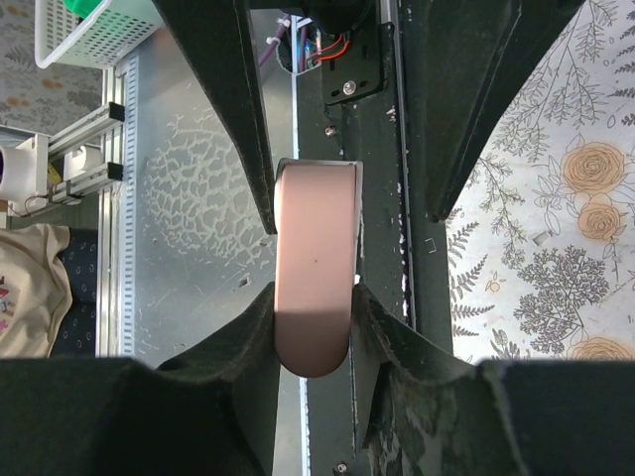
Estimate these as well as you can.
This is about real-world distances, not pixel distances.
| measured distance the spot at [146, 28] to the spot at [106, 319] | 20 inches. |
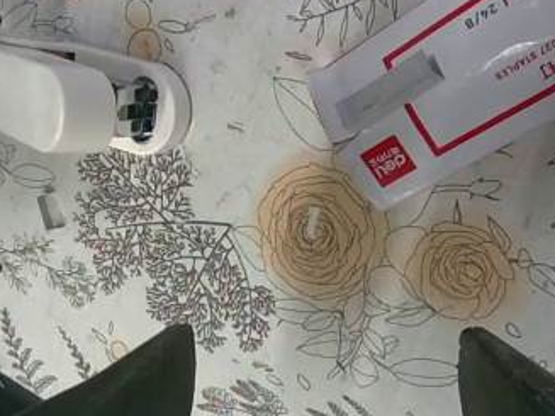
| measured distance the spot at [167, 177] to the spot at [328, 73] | 3 inches. |
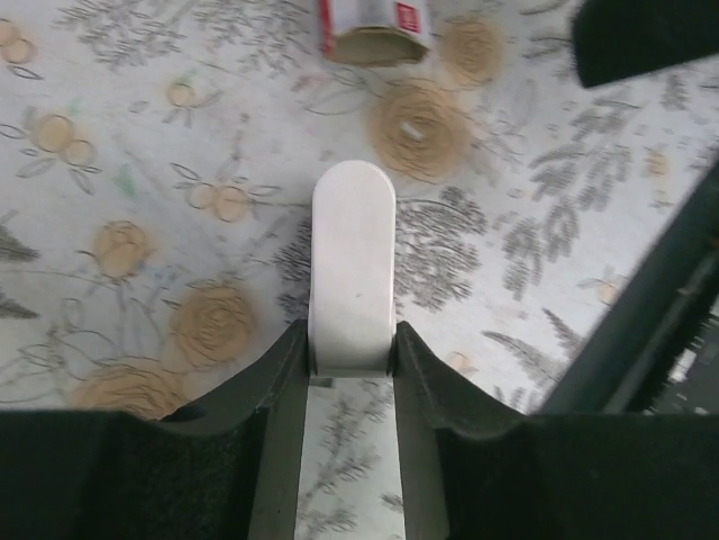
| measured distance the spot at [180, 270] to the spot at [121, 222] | 1 inch. |
